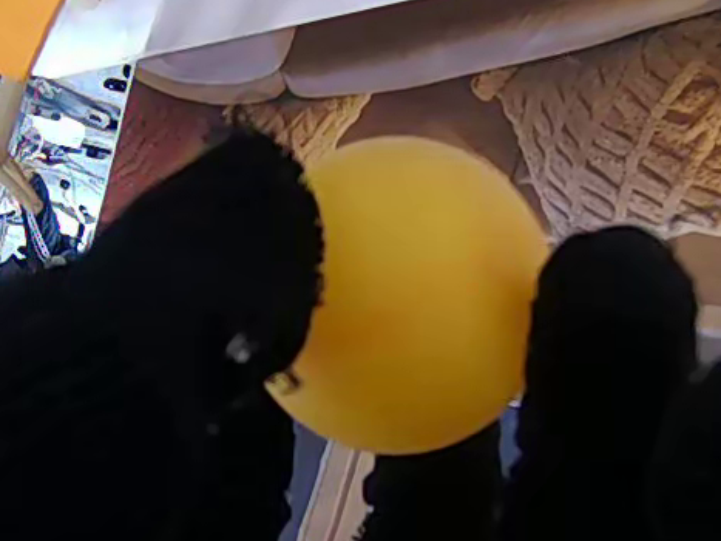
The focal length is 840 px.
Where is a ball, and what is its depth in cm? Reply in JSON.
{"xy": [403, 377], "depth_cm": 11.3}
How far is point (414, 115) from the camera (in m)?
0.72
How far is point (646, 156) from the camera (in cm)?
54.3
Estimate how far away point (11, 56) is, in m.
0.22
